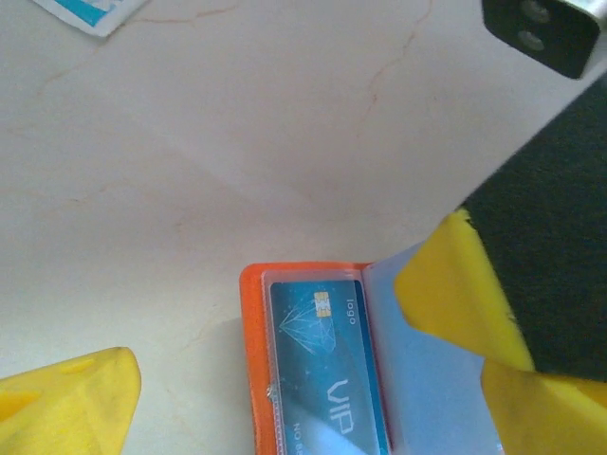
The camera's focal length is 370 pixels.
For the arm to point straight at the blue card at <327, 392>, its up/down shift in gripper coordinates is 5.8 cm down.
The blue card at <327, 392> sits 7.1 cm from the gripper's fingertips.
